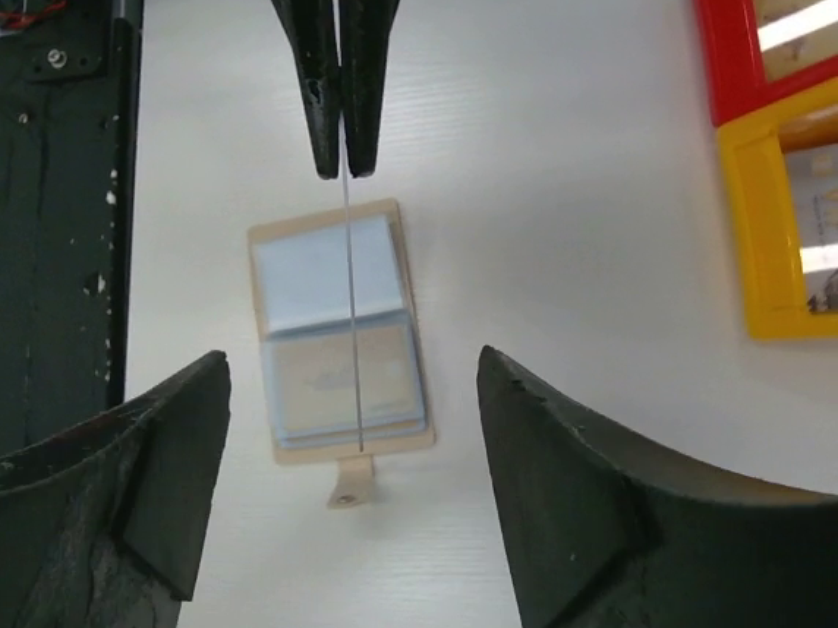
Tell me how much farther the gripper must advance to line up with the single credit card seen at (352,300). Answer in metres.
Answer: 0.149
